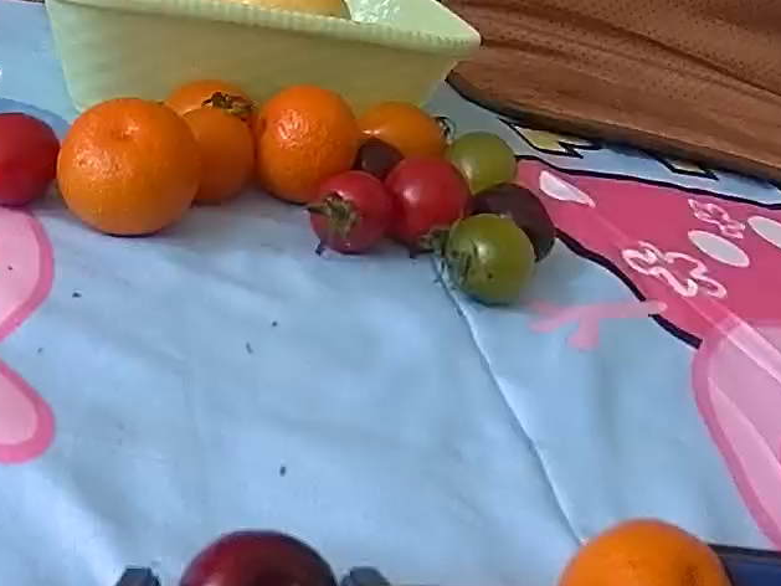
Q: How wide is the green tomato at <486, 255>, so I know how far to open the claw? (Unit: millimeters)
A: I'd say 28 millimeters.
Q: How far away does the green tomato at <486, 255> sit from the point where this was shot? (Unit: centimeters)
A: It's 26.5 centimeters away.
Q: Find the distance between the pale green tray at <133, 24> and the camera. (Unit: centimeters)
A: 29.8 centimeters.
